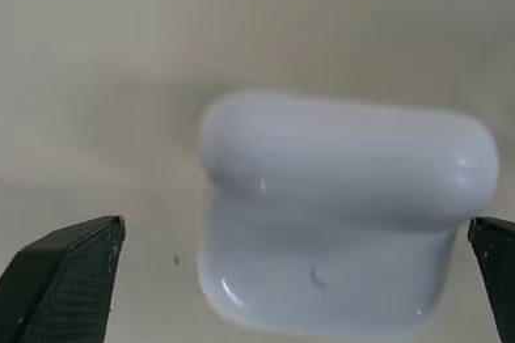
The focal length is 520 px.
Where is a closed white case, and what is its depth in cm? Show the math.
Location: (342, 215)
Edge pixels: (205, 205), (458, 230)
Size in pixels = √((458 - 205)² + (230 - 205)²) = 254 px
Real size ≈ 4.8 cm
Depth = focal length · real size / size in pixels = 520 · 4.8 / 254 = 9.8 cm
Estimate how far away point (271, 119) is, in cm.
9.4
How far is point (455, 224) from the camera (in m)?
0.091
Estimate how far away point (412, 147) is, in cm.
9.1
